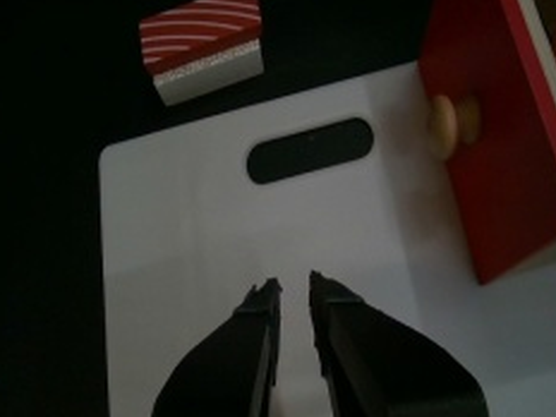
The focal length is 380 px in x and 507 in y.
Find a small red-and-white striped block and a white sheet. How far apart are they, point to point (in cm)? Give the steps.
Small red-and-white striped block: pixel (202, 39), depth ~ 23.2 cm
White sheet: pixel (197, 255), depth ~ 23.1 cm
Gap across the image ~ 10.0 cm
Depth gap = 23.2 - 23.1 = 0.1 cm
Total distance = sqrt(gap across the image**2 + depth gap**2) = sqrt(10.0**2 + 0.1**2) = 10.0 cm
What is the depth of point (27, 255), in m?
0.24
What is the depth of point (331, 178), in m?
0.24
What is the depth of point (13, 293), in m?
0.23
